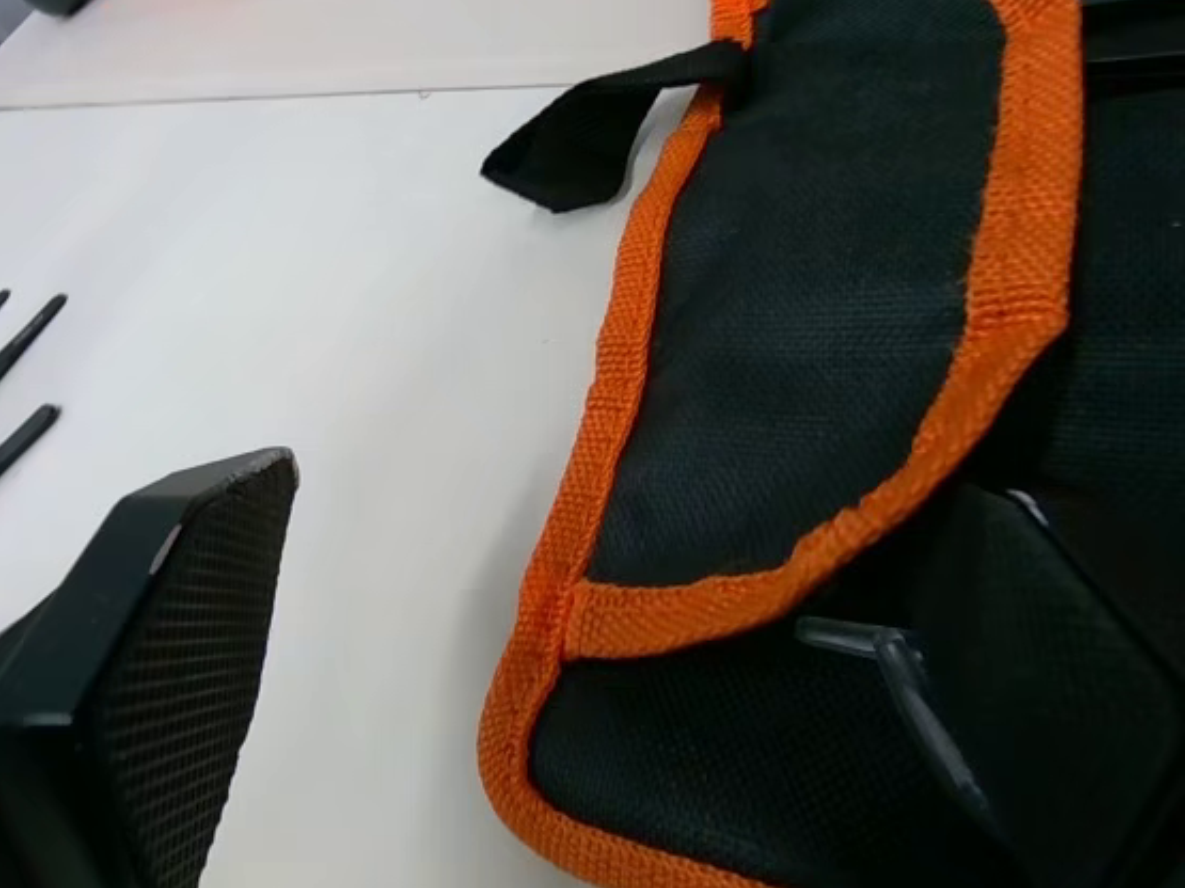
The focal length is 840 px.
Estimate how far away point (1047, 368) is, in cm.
9.7
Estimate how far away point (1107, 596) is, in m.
0.07
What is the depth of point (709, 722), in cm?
9.7
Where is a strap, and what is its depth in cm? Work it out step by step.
Position in the image: (598, 120)
Opposite edges: (521, 197), (726, 36)
Apparent size = sqrt((726 - 521)**2 + (197 - 36)**2) = 261 px
Physical size ~ 5.1 cm
Depth = focal length * physical size / apparent size = 840 * 5.1 / 261 = 16.4 cm
